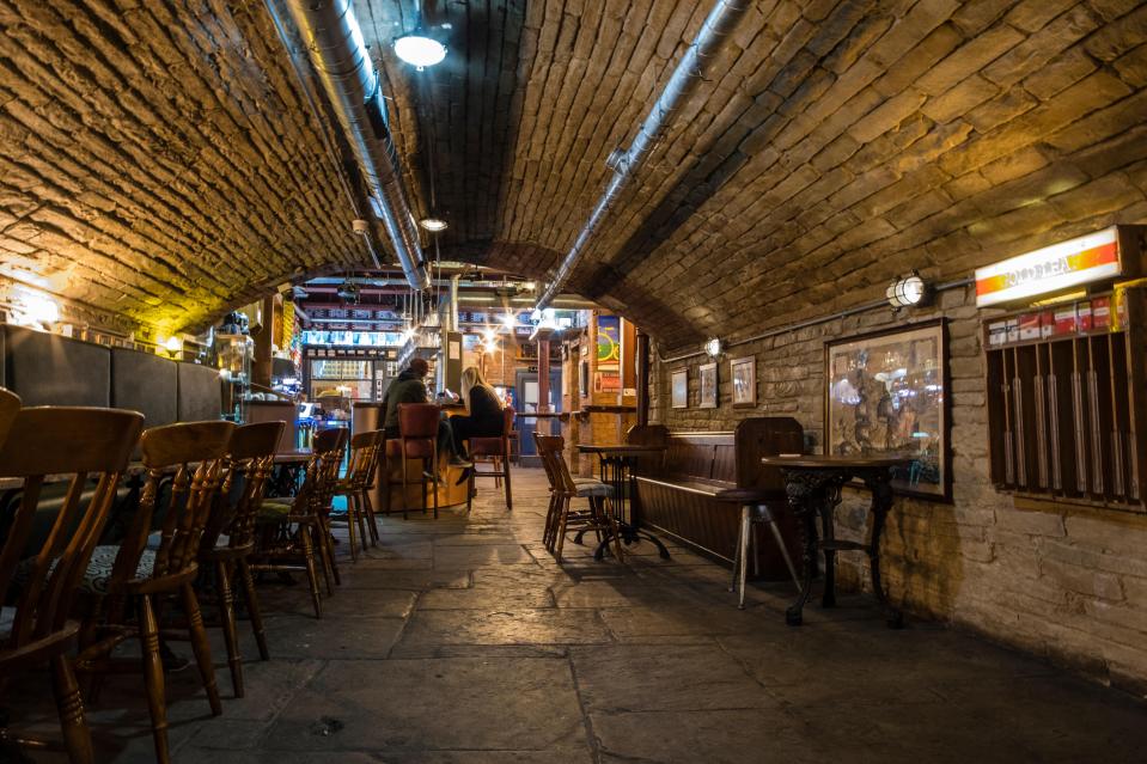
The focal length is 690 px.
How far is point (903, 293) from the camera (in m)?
4.145
